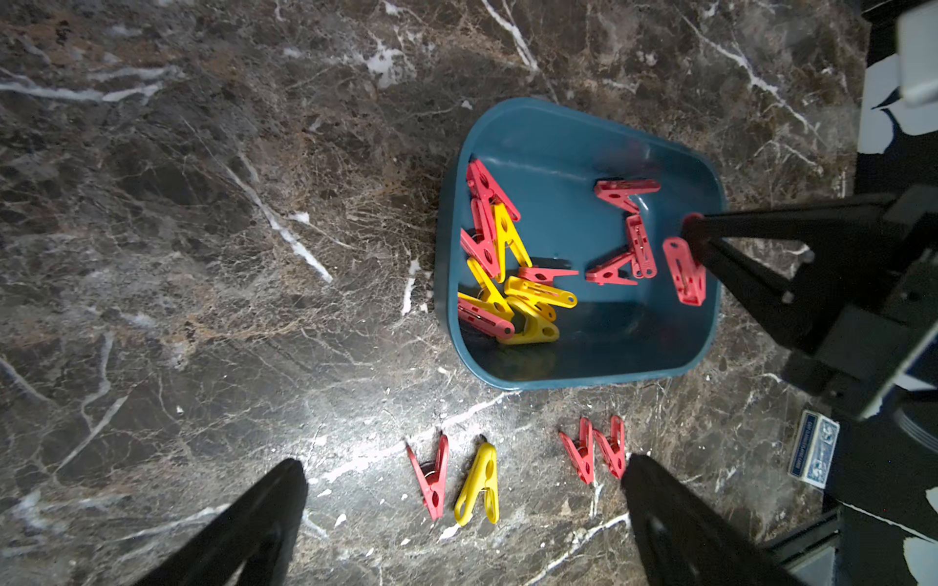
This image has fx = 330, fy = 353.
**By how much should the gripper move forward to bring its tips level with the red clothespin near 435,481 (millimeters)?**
About 94 millimeters.

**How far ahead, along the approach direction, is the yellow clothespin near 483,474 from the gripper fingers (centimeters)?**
About 10.4 centimeters.

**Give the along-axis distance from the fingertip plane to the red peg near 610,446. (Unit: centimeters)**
About 16.0 centimeters.

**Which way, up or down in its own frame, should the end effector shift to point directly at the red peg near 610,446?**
Down.

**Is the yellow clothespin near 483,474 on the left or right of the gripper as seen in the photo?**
Right.

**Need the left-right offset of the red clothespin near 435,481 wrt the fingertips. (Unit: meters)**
0.019 meters left.

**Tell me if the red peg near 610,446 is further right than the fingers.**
Yes.

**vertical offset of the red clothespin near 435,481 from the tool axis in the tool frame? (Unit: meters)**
0.145 meters down.

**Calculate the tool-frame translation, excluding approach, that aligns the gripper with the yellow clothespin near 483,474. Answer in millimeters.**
18 millimeters right, 152 millimeters down.

